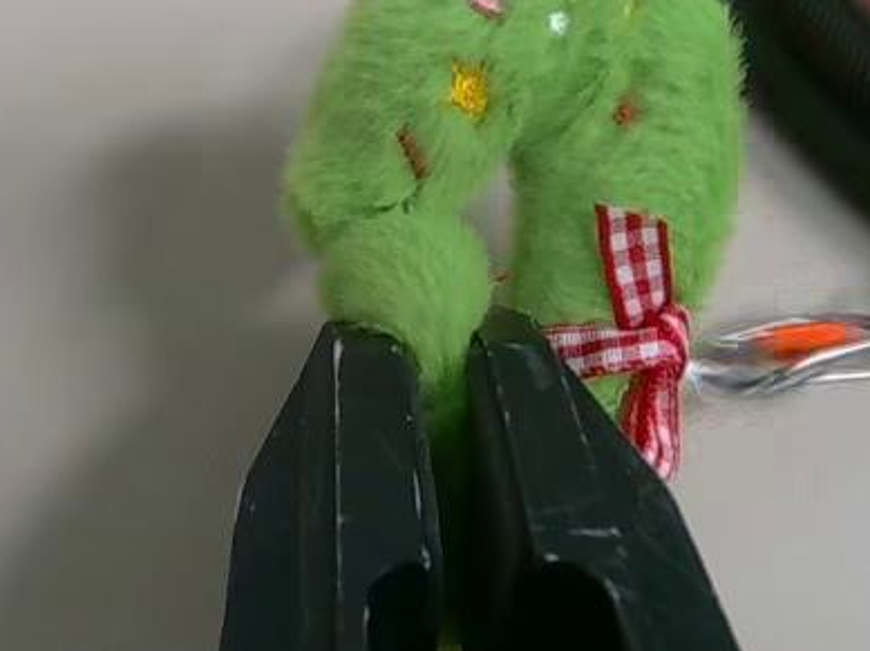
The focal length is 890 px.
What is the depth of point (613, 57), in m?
0.10
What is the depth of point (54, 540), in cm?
10.0
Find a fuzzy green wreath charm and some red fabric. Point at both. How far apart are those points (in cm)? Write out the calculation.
Fuzzy green wreath charm: at (540, 36), depth ~ 9.6 cm
Red fabric: at (645, 345), depth ~ 10.2 cm
Gap across the image ~ 3.7 cm
Depth gap = 10.2 - 9.6 = 0.6 cm
Distance = sqrt(gap across the image**2 + depth gap**2) = sqrt(3.7**2 + 0.6**2) = 3.7 cm
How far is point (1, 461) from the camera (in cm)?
10.4
